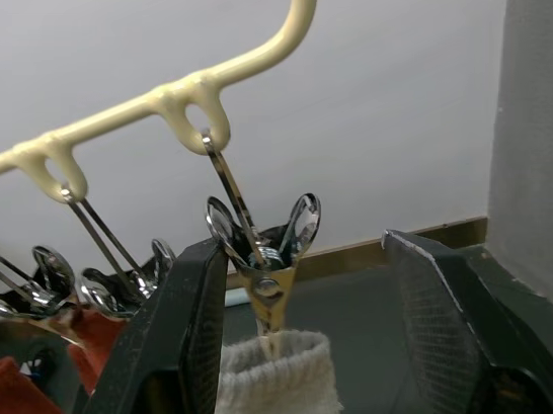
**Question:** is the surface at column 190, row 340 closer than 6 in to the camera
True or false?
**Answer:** True.

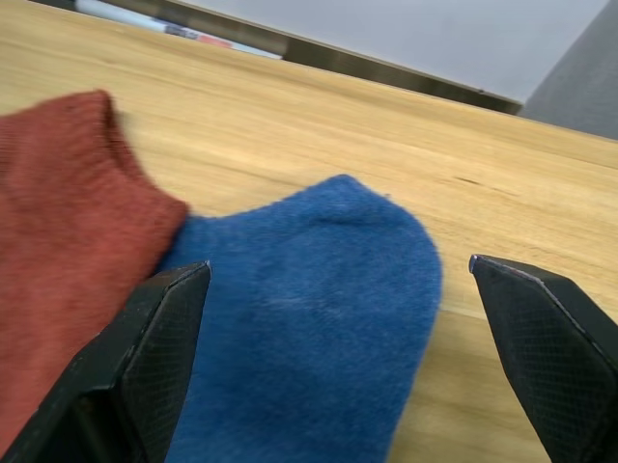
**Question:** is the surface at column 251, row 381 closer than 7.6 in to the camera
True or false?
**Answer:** True.

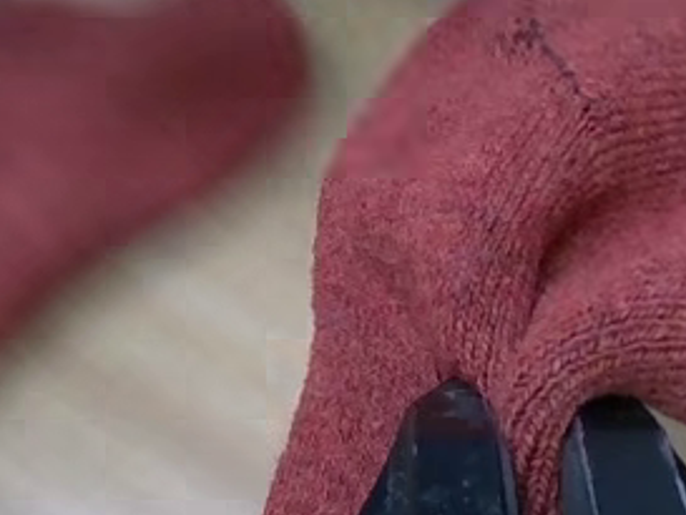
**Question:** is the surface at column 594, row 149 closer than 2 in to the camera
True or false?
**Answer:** False.

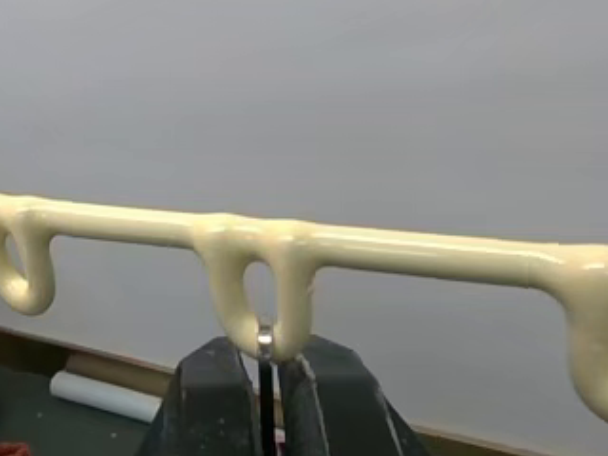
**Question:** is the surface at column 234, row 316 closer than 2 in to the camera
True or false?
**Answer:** False.

